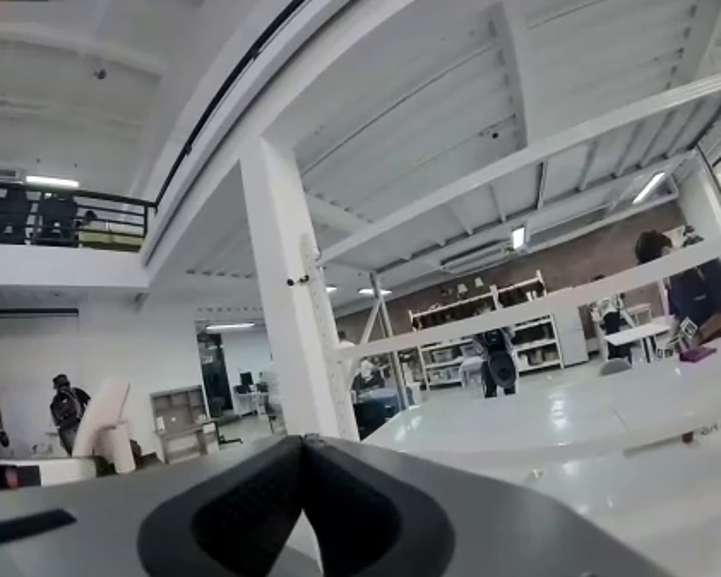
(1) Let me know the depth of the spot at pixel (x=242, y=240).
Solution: About 9.0 feet.
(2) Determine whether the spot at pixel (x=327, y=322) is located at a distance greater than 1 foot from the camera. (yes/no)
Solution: Yes.
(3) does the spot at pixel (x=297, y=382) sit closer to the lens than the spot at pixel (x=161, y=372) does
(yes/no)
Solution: Yes.
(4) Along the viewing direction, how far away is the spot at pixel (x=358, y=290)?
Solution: About 16.0 feet.
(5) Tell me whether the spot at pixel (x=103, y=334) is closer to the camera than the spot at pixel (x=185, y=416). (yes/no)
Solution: Yes.
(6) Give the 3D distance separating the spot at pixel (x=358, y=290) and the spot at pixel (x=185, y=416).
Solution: About 12.4 feet.
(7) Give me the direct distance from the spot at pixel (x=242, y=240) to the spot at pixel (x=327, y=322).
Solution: About 7.1 feet.
